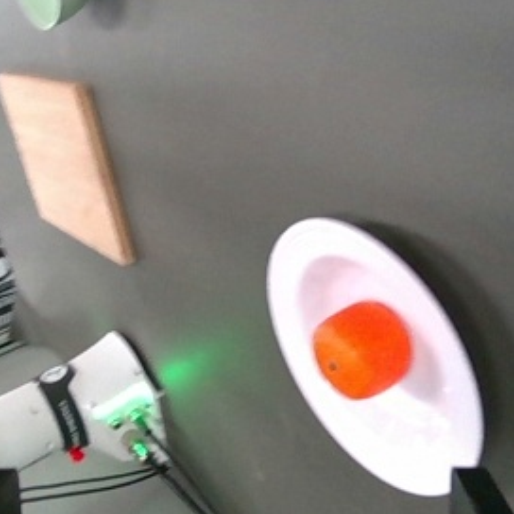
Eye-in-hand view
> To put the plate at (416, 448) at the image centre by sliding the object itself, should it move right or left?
left
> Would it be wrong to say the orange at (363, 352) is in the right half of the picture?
no
